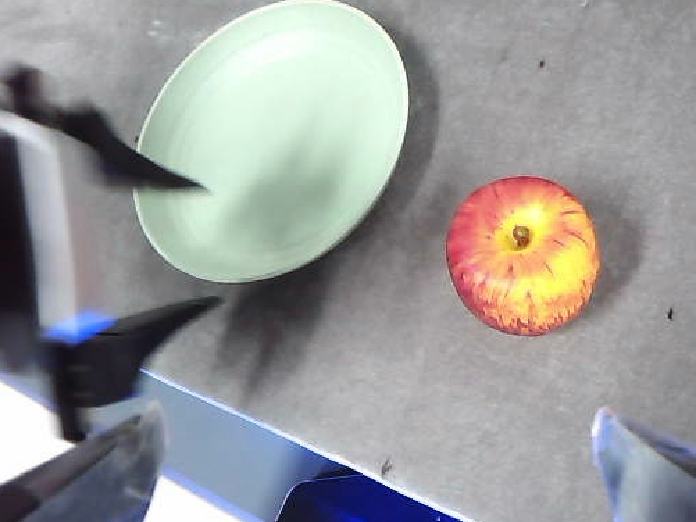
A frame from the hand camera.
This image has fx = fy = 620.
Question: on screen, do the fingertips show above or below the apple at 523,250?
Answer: Below.

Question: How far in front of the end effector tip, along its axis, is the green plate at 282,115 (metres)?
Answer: 0.34 metres.

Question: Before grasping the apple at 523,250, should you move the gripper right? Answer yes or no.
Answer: Yes.

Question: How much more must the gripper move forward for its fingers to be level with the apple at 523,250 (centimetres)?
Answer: 15 centimetres.

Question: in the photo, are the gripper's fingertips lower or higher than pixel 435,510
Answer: Higher.

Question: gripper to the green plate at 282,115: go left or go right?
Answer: Left.

